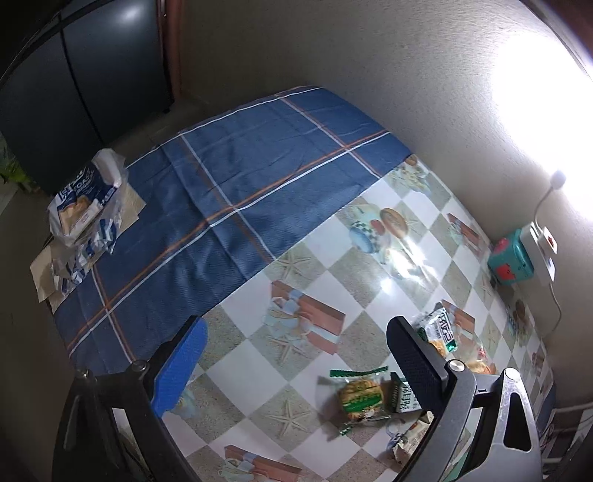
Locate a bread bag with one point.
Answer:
[85,200]

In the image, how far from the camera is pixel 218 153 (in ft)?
1.045

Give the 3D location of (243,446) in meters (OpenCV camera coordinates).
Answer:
(-0.058, 0.214, 0.181)

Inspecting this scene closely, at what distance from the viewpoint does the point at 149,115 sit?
3.027 ft

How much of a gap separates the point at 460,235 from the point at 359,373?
31.7 cm

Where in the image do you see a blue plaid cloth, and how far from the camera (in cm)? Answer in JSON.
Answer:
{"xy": [237, 178], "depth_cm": 30.5}

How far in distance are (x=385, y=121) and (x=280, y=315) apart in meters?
0.447

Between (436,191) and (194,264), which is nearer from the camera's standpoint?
(194,264)

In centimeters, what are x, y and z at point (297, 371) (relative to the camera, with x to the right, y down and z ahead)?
(0.3, 12.8, 22.7)

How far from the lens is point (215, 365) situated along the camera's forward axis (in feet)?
0.702

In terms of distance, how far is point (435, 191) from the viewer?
369mm

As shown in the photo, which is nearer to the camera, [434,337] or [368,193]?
[434,337]

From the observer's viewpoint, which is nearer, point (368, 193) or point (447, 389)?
point (447, 389)

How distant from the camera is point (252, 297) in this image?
24.9 centimetres

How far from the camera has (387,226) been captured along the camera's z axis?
12.47 inches

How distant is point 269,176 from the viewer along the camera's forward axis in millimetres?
316

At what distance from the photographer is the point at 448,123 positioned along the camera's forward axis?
30.4 cm

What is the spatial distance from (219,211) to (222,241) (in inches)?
1.68

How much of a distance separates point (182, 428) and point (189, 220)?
0.257 metres

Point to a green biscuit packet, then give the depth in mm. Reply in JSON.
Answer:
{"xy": [361, 399], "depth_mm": 205}
